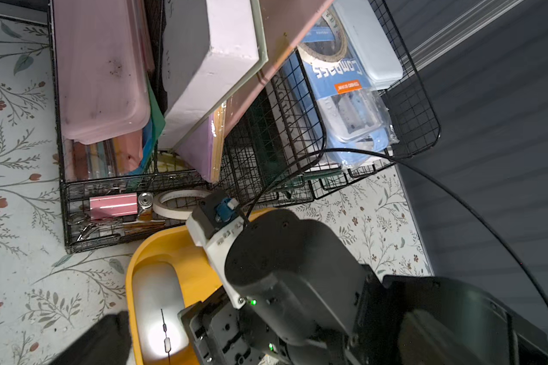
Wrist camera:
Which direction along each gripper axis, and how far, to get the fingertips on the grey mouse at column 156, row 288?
Left by 12.1 cm; down by 18.9 cm; forward by 17.9 cm
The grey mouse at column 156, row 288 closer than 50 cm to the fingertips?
Yes
